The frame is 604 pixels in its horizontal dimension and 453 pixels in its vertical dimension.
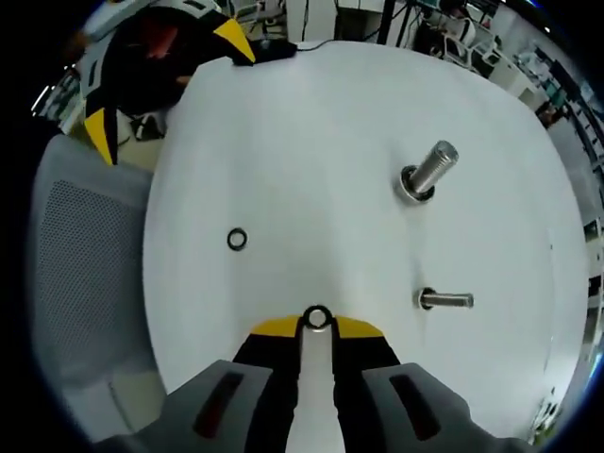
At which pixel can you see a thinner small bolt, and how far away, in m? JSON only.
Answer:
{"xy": [444, 301], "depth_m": 0.103}

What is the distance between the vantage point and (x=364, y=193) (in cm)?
16.4

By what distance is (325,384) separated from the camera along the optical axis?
122 mm

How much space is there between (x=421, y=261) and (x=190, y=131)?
286 mm

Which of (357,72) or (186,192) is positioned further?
(357,72)

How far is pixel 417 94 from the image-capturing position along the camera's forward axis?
20.8 cm

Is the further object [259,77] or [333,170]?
[259,77]

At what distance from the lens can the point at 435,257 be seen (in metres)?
0.147

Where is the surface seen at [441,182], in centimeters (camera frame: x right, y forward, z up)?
(13.4, 16.7, 4.9)

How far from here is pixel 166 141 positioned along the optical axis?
19.4 cm

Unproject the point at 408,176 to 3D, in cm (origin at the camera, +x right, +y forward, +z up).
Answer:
(8.3, 15.0, 4.5)

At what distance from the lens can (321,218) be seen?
159 mm

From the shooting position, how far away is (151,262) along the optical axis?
15.2 cm

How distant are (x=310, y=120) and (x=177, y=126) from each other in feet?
0.586

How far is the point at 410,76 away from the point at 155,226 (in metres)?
0.411

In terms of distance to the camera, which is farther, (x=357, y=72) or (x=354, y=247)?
(x=357, y=72)

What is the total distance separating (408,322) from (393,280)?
3.8 cm

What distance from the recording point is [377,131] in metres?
0.184

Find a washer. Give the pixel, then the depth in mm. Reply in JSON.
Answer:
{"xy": [316, 317], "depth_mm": 130}
